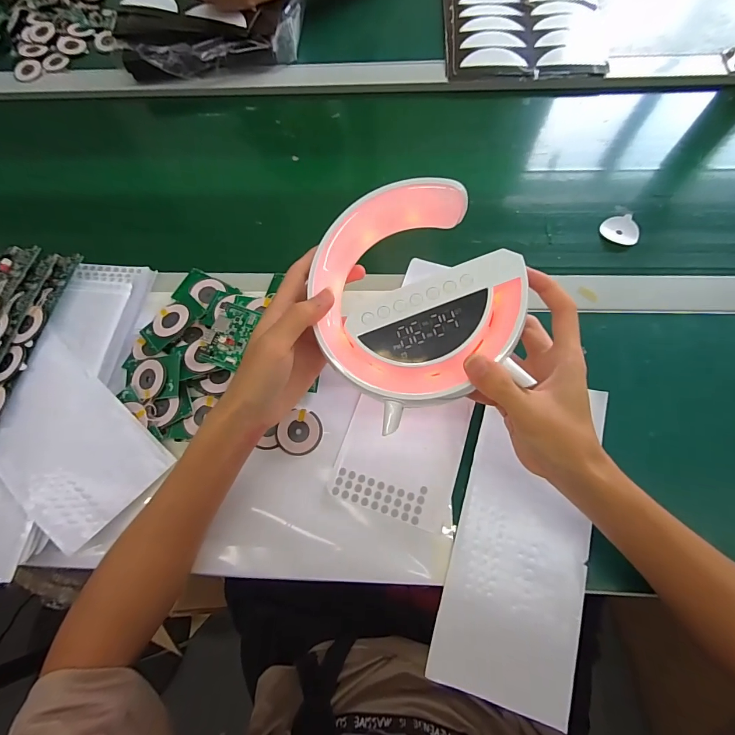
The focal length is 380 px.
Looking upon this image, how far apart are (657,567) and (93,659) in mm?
386

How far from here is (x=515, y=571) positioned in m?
0.299

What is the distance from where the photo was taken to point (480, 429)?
0.335 meters

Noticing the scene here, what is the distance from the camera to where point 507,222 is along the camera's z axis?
430 mm

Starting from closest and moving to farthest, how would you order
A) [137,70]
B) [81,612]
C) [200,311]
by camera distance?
[81,612], [200,311], [137,70]

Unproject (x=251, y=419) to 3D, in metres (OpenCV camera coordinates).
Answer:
(-0.081, 0.037, 0.265)

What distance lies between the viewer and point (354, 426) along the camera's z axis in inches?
13.42

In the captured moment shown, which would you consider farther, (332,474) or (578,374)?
(332,474)

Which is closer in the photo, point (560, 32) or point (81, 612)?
point (81, 612)

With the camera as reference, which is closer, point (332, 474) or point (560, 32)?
point (332, 474)

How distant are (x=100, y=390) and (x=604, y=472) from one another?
0.404 metres

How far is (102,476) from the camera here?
0.318 meters

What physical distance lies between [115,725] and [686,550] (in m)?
0.385

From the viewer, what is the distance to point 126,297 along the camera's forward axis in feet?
1.229

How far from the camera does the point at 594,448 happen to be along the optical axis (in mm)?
242

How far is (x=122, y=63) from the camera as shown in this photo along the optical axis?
0.507 meters

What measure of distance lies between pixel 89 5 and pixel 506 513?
0.904 metres

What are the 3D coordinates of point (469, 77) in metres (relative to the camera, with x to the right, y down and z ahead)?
(0.136, -0.386, 0.501)

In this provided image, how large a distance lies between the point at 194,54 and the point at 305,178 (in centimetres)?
24.3

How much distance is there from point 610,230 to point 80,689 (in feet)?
1.996

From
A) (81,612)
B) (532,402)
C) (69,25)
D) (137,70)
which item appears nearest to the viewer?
(532,402)

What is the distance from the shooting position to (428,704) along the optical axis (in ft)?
1.270

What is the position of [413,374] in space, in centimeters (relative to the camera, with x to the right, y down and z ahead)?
(3.3, 0.5, 27.4)
